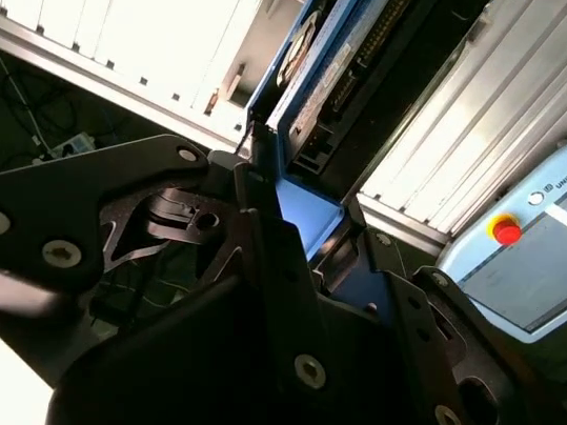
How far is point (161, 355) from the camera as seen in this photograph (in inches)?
2.52

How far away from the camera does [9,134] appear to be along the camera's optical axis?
4.381ft

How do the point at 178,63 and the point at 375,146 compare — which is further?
the point at 178,63

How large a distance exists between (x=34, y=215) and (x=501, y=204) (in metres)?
0.535

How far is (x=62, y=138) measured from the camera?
4.414 feet

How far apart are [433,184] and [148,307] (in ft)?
4.815

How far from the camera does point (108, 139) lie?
135.5 cm

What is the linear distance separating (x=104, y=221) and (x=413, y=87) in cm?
8.9

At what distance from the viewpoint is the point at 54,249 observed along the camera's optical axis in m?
0.066

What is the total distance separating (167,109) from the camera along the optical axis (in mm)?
477

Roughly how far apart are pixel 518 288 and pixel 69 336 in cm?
62.8

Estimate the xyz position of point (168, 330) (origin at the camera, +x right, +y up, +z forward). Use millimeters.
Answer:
(-19, -19, 68)

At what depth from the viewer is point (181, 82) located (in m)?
0.460

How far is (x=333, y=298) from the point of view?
0.399ft

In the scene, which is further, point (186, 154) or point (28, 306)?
point (186, 154)

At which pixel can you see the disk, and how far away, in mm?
[346,47], 124 mm

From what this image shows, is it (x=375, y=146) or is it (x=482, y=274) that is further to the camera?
(x=482, y=274)

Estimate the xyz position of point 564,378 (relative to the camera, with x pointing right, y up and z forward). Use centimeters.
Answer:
(127.9, -75.4, 196.0)
